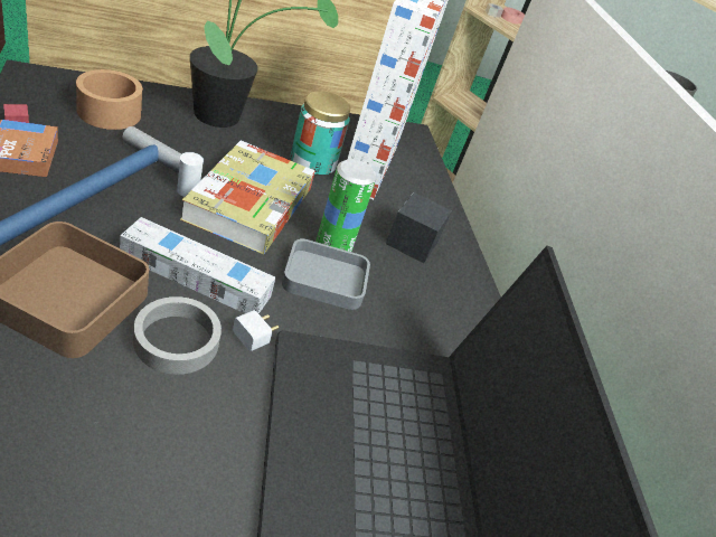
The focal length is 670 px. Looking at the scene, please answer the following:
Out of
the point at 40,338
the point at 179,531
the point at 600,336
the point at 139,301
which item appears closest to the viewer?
the point at 179,531

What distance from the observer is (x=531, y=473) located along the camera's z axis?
613mm

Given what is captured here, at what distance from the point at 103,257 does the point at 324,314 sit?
275 mm

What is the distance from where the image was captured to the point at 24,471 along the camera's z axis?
0.601 m

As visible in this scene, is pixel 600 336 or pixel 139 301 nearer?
pixel 139 301

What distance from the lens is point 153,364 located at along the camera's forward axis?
2.336 feet

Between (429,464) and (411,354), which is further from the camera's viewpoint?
(411,354)

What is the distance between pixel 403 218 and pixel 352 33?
594mm

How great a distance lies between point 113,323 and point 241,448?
0.203 metres

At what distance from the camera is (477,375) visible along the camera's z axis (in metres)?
0.755

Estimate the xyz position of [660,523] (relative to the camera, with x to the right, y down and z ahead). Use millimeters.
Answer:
(352, 296, 776)

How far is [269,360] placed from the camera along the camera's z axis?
0.767 m

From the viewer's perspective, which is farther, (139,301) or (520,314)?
(139,301)

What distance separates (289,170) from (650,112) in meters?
0.500

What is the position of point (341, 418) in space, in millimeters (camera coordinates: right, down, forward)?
(-17, 162, 719)

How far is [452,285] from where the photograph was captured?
952mm

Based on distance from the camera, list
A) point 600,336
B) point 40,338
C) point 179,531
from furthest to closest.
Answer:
point 600,336
point 40,338
point 179,531

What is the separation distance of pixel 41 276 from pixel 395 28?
54.1cm

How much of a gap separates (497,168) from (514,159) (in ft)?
0.197

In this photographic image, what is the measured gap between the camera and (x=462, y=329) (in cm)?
89.0

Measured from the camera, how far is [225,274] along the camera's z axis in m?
0.799

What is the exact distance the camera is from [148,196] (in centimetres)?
92.3

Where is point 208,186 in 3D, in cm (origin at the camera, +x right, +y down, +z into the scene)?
(-20.5, -11.3, 91.8)
